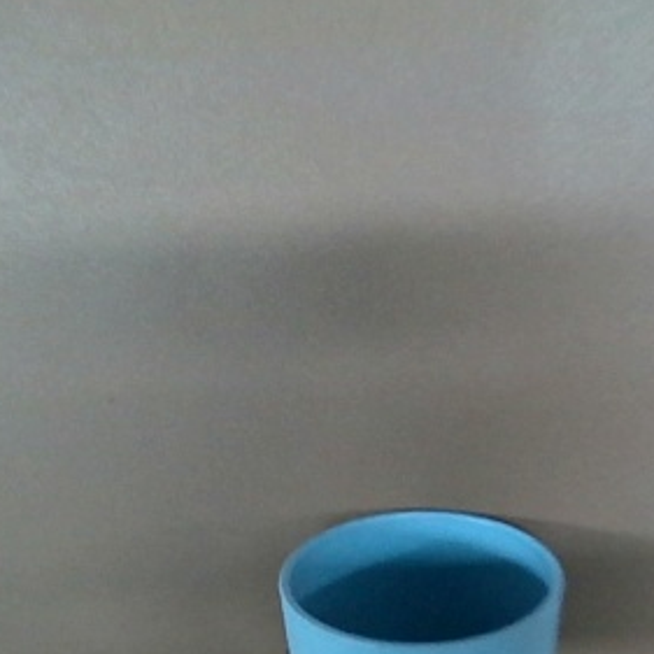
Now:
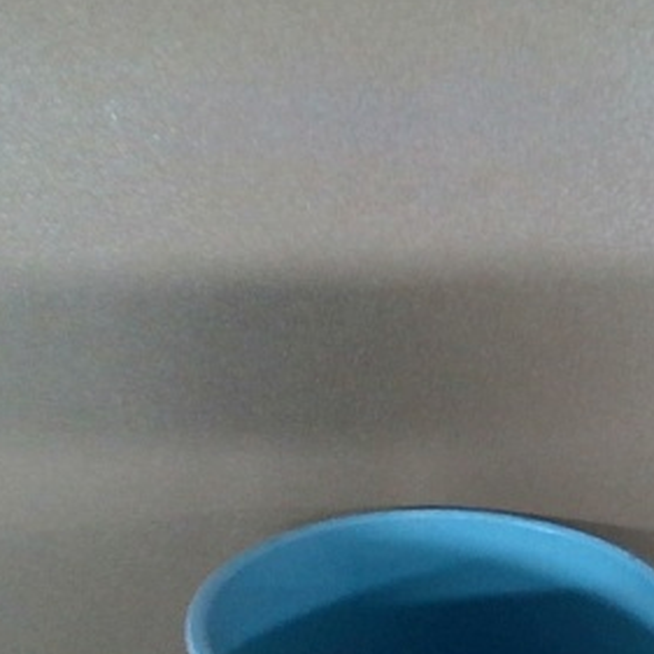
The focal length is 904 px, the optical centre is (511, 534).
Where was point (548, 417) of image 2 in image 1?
[485, 450]
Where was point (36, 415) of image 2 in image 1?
[164, 449]
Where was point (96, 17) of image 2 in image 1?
[203, 213]
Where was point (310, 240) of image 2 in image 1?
[336, 344]
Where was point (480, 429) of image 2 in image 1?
[444, 457]
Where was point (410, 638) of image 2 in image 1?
[404, 587]
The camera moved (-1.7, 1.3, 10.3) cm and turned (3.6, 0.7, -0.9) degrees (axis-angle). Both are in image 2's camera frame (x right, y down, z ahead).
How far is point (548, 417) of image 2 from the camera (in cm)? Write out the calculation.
In image 1: (485, 450)
Lens distortion: small
With the camera's turn undone = (485, 450) rotated by (-3.6, -0.7, 0.9) degrees = (475, 507)
Disparity in y = 507 − 417 = 90 px
Pixels from centre = 507 − 534 = -27 px
Depth = (focal length × move down − pixels from centre × move ahead) / disparity = (904 × 1.3 − (-27) × 10.3) / 90 = (1175.2 − (-278.1)) / 90 = 1453.3 / 90 = 16.1 cm
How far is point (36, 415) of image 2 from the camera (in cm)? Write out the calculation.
In image 1: (164, 449)
Lens distortion: small
With the camera's turn undone = (164, 449) rotated by (-3.6, -0.7, 0.9) degrees = (154, 500)
Disparity in x = 154 − 36 = 118 px
Pixels from centre = 154 − 511 = -357 px
Depth = (focal length × move right − pixels from centre × move ahead) / disparity = (904 × (-1.7) − (-357) × 10.3) / 118 = (-1536.8 − (-3677.1)) / 118 = 2140.3 / 118 = 18.1 cm
